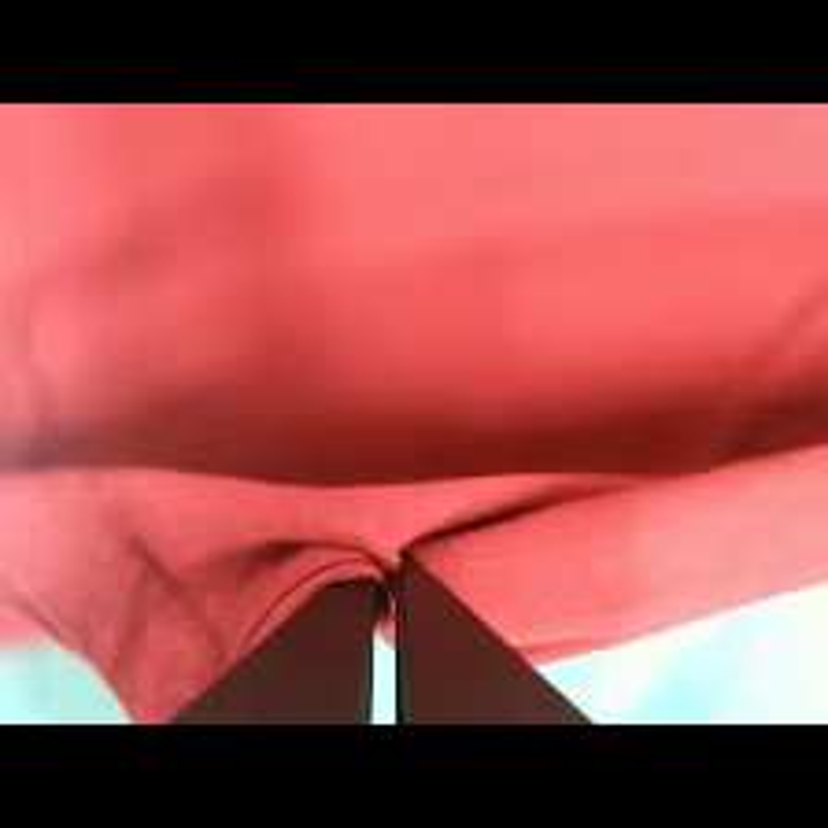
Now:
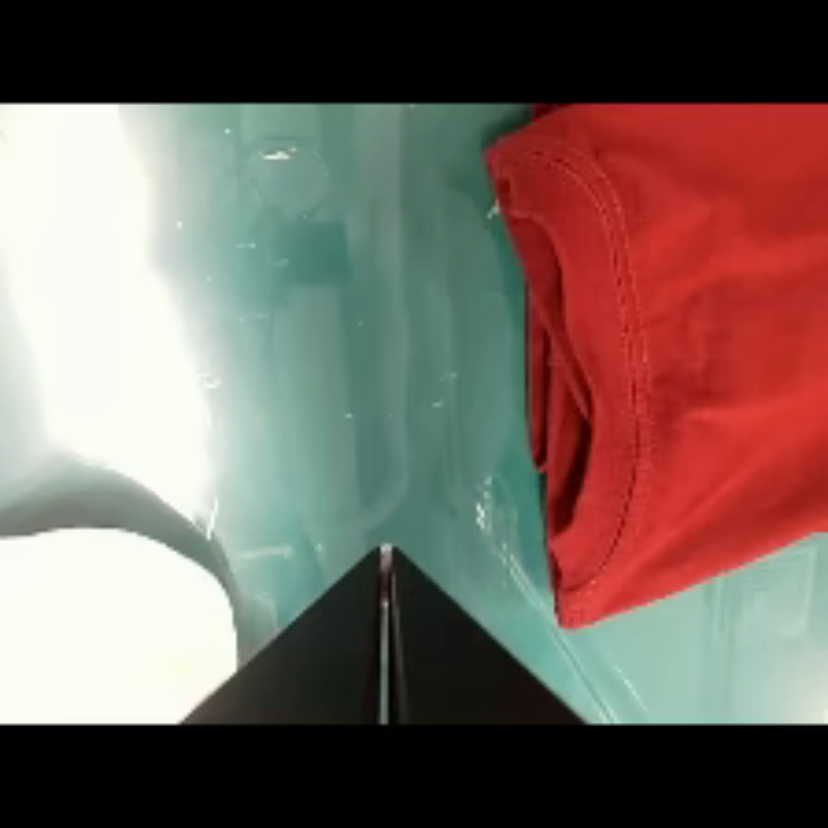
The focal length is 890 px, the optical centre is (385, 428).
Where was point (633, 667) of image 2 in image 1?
out of view
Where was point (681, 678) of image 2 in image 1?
out of view
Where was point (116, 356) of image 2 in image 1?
out of view
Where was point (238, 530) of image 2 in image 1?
out of view
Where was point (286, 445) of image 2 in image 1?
out of view
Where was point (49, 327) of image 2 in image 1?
out of view
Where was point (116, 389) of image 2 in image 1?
out of view
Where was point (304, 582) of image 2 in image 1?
out of view
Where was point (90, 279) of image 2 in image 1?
out of view
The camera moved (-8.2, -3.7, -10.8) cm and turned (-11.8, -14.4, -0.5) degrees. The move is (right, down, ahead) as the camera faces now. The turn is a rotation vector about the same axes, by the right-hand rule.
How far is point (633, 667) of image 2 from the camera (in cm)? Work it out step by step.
Same point in image 1: out of view, so can't triangulate
Depth ≈ 40.6 cm
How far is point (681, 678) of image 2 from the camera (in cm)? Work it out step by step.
Same point in image 1: out of view, so can't triangulate
Depth ≈ 41.3 cm
